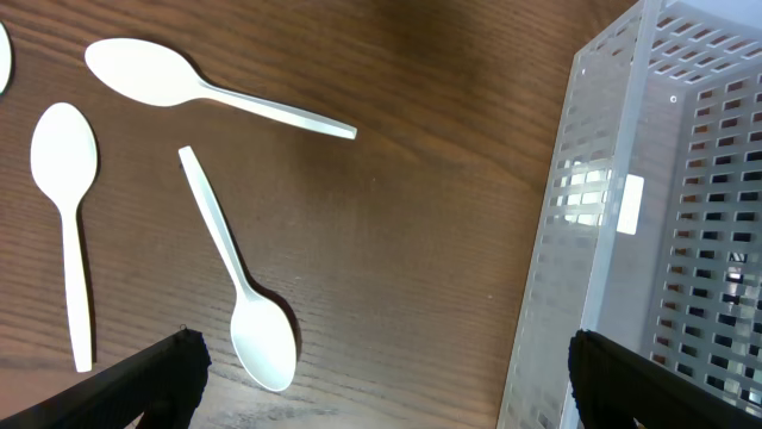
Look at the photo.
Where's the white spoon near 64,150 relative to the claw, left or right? Easy: left.
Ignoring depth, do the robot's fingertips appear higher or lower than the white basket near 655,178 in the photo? The robot's fingertips are lower in the photo.
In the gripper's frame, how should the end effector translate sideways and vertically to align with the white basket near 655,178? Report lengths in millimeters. Shift 215 millimeters to the right and 34 millimeters down.
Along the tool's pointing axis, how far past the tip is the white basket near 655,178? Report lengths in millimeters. Estimated 214 millimeters.
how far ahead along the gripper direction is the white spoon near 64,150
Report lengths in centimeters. Roughly 16.6 centimeters.
